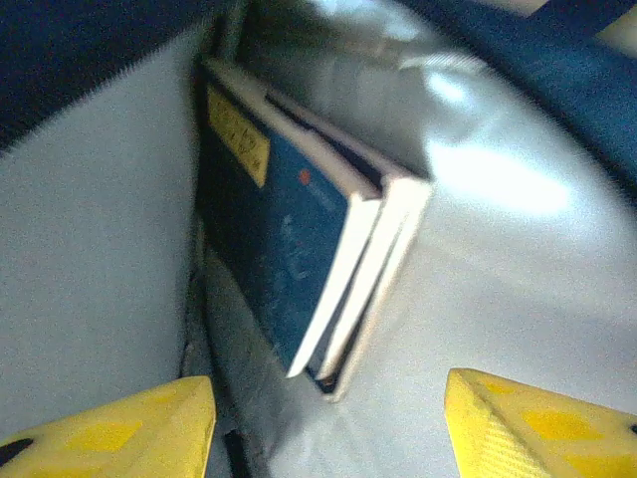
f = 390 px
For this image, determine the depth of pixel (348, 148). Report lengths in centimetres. about 19.8 cm
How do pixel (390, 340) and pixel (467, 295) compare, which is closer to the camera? pixel (467, 295)
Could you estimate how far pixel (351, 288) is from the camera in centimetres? about 20.1 cm
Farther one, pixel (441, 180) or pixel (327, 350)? pixel (327, 350)
